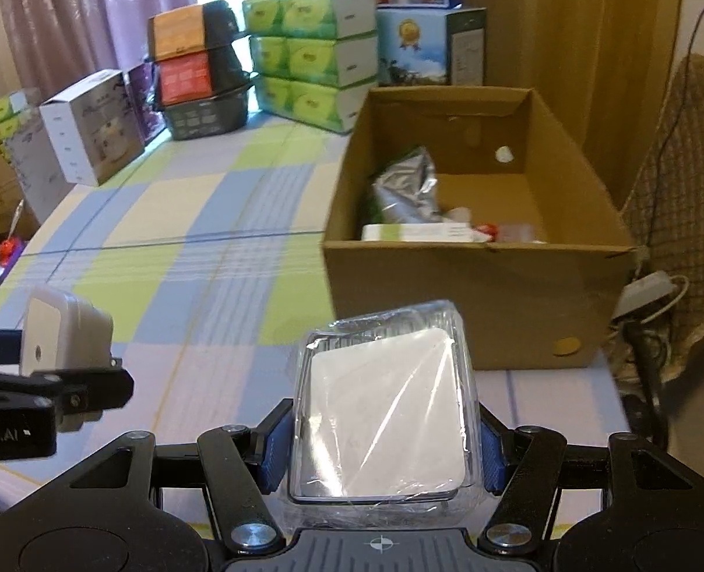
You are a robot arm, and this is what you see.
Measured from the camera, the surface at (x=240, y=262) is 49.5 centimeters away.
The surface at (x=642, y=526) sits 4.9 centimeters from the camera.
The surface at (x=351, y=178) appears at a camera distance of 39.0 centimeters.
The surface at (x=134, y=189) appears at a camera distance of 67.4 centimeters.
In the real scene, the surface at (x=134, y=189) and the surface at (x=642, y=526) are separated by 78.0 centimeters, point to point.
The 3D distance between the surface at (x=240, y=262) and the surface at (x=88, y=18) comes to 163.2 centimeters.
